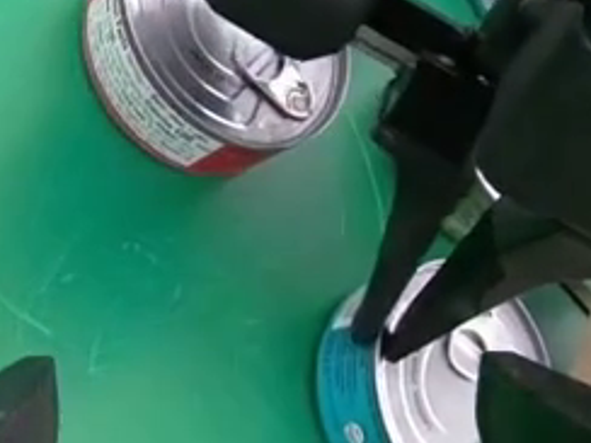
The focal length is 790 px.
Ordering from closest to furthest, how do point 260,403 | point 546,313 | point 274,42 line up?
1. point 274,42
2. point 260,403
3. point 546,313

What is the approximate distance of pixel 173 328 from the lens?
243mm

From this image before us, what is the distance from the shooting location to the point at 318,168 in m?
0.300

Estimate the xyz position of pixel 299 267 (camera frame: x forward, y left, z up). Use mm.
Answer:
(281, 0, -16)

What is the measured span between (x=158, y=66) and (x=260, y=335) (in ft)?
0.309

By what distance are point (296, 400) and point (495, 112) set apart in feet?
0.444

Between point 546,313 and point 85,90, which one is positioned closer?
point 85,90

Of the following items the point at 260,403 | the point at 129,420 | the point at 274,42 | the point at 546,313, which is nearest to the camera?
the point at 274,42

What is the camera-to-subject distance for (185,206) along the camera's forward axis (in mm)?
258

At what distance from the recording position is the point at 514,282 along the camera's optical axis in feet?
0.750

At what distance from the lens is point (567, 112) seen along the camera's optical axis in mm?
151

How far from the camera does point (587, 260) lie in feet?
0.681

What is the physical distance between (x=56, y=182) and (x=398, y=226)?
0.330 feet

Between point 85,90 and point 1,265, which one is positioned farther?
point 85,90

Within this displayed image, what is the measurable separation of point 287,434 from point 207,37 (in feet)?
0.424

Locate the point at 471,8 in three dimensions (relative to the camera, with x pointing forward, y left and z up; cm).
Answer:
(39.1, -8.0, 10.0)

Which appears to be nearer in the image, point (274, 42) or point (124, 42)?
point (274, 42)

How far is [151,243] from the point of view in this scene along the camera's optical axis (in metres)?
0.246

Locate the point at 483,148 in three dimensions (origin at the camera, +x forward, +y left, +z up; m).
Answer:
(0.163, -0.036, 0.014)

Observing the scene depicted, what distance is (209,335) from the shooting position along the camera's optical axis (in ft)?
0.823

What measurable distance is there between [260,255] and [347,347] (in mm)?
43

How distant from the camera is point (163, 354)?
238mm

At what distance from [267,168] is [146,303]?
7.3 cm
